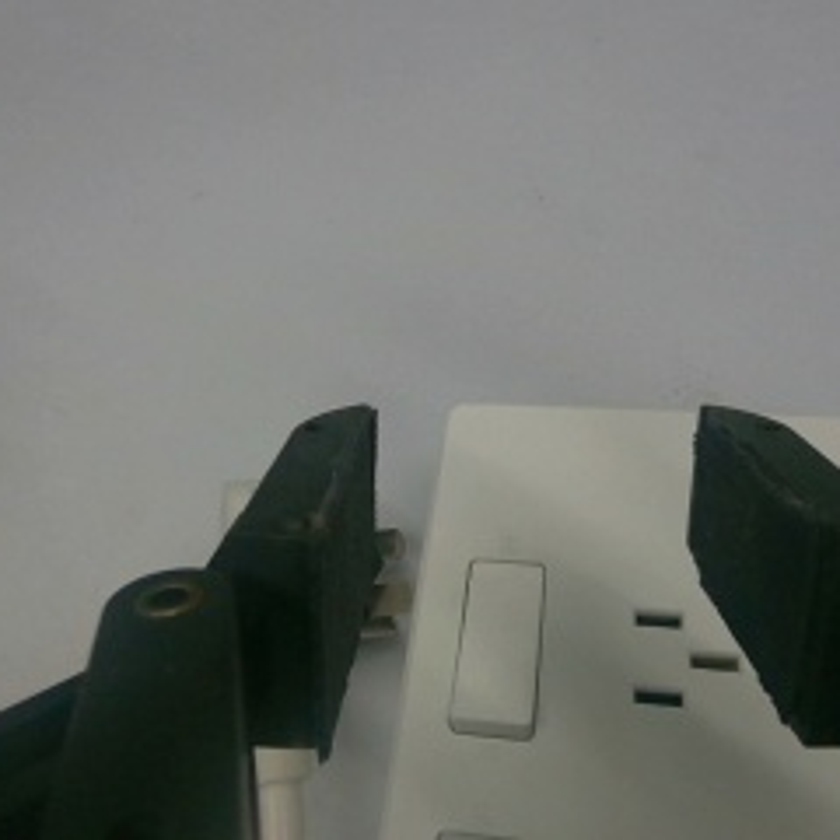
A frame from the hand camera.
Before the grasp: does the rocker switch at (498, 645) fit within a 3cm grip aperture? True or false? True.
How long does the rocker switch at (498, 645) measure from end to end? 3.0cm.
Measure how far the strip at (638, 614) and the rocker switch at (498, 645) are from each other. 2.4cm.
